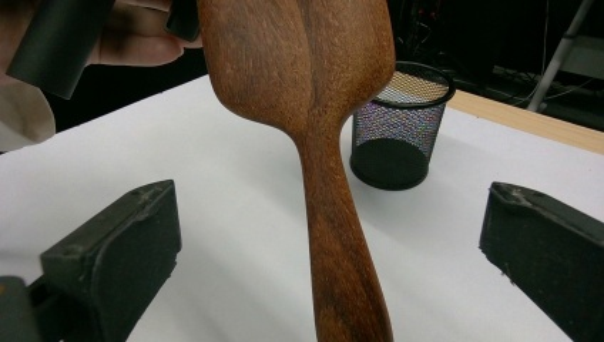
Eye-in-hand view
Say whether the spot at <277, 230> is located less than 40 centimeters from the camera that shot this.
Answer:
yes
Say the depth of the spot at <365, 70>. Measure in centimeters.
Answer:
Maybe 12.1 centimeters.
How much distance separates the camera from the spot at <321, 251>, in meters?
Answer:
Its depth is about 0.119 meters.
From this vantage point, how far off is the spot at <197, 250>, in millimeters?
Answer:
The spot at <197, 250> sits about 268 millimeters away.
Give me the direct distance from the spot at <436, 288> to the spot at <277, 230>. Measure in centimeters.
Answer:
They're about 13.7 centimeters apart.
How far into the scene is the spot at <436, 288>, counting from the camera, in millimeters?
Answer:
231 millimeters, roughly.
